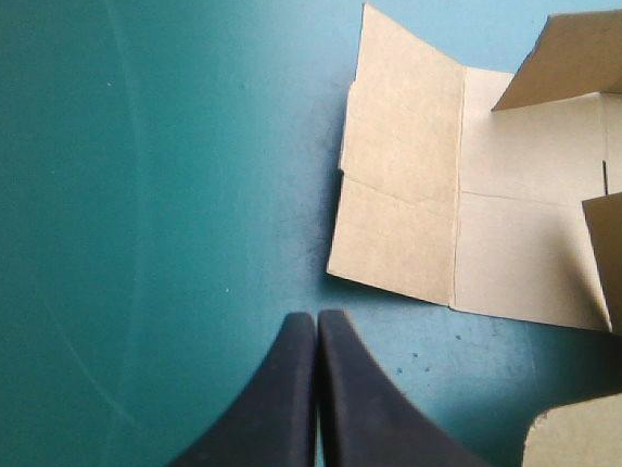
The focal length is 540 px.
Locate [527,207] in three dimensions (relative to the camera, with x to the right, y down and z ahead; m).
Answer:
(0.144, -0.017, 0.358)

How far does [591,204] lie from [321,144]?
173mm

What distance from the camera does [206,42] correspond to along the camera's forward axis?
37.8cm

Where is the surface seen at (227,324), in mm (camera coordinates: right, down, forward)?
(-51, 55, 328)

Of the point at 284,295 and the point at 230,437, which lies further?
the point at 284,295

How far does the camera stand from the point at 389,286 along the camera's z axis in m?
0.332

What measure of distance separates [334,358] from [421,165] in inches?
10.87

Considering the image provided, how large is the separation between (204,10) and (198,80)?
5.9 cm

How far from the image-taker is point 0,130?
0.354 meters

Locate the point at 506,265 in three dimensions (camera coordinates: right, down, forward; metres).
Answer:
(0.125, 0.020, 0.347)

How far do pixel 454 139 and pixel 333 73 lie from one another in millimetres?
96

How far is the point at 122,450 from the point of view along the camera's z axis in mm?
308

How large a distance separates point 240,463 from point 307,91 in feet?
1.087

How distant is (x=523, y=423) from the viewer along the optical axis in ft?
1.061

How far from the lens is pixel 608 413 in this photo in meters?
0.234

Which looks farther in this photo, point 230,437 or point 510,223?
point 510,223

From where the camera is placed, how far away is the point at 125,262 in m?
0.334

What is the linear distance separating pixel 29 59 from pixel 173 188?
0.459ft

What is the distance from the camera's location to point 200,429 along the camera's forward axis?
0.312 m

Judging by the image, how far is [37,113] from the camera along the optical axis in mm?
358
